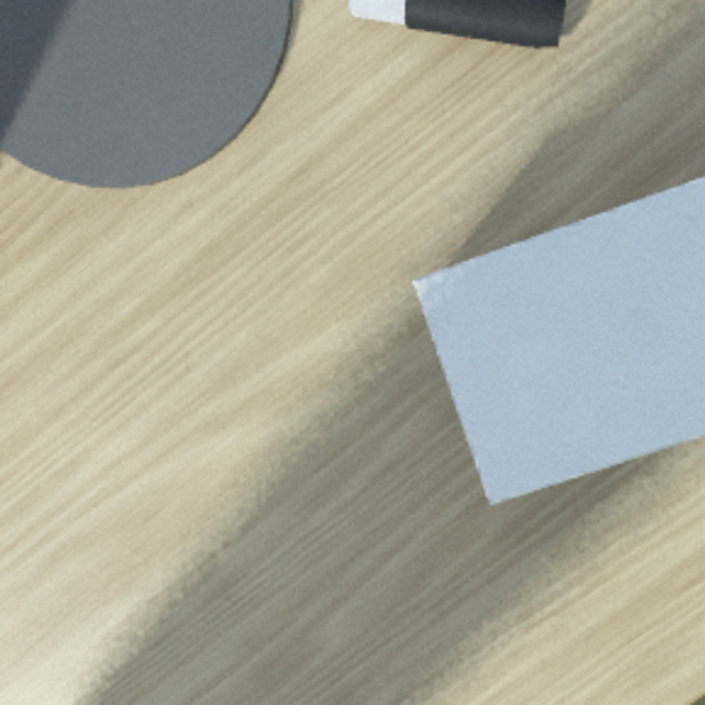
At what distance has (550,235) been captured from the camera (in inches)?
9.73

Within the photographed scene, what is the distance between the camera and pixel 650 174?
284 millimetres

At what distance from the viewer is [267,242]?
0.304 metres

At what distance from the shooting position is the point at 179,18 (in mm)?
301

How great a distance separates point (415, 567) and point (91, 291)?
12.3cm

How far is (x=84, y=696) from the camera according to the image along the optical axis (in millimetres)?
320

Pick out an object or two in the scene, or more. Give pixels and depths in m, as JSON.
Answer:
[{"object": "box", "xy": [664, 320], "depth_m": 0.243}, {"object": "plug", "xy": [459, 6], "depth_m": 0.278}]

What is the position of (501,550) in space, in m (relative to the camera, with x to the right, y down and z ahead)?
(0.042, 0.056, 0.295)

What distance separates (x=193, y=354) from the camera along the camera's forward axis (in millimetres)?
309

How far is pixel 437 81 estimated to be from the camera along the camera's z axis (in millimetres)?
293

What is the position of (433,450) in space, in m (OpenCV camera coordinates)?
(0.023, 0.028, 0.298)

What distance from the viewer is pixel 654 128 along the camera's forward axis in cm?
28.3
